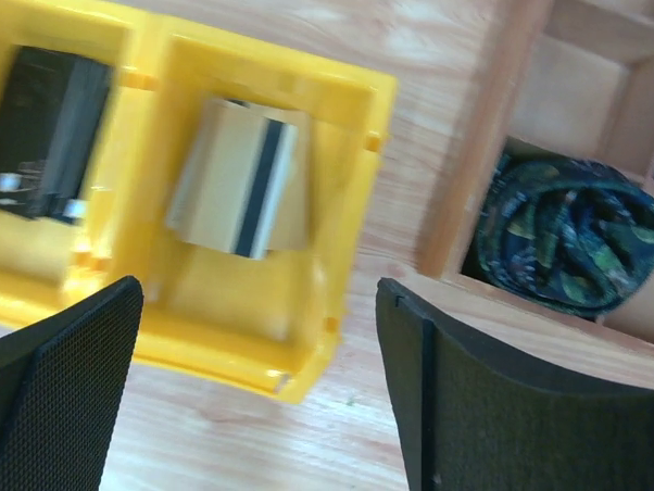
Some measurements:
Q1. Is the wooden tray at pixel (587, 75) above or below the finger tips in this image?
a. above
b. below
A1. a

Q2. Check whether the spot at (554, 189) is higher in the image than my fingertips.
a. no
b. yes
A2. b

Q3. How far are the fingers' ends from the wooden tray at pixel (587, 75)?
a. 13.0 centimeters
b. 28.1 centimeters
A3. b

